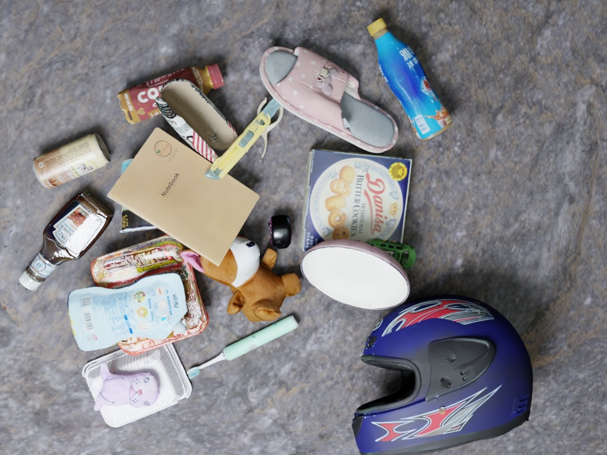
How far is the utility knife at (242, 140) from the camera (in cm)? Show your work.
Edges: (278, 103), (216, 179)
Real span across the view ≈ 16.7 cm
Apparent span = sqrt((278 - 216)^2 + (179 - 103)^2) = 98 px
Focal length ≈ 580 px
Depth = focal length * real span / apparent span = 580 * 16.7 / 98 = 98.8 cm
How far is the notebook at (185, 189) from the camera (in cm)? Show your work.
Edges: (131, 162), (238, 233)
Real span across the view ≈ 21.0 cm
Apparent span = sqrt((238 - 131)^2 + (233 - 162)^2) = 128 px
Depth = focal length * real span / apparent span = 580 * 21.0 / 128 = 95.2 cm
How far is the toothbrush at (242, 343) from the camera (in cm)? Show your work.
Edges: (187, 373), (296, 320)
Real span across the view ≈ 22.4 cm
Apparent span = sqrt((296 - 187)^2 + (373 - 320)^2) = 121 px
Depth = focal length * real span / apparent span = 580 * 22.4 / 121 = 107.4 cm
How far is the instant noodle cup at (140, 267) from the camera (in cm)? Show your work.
Edges: (133, 245), (166, 344)
Real span across the view ≈ 18.3 cm
Apparent span = sqrt((166 - 133)^2 + (344 - 245)^2) = 104 px
Depth = focal length * real span / apparent span = 580 * 18.3 / 104 = 102.1 cm
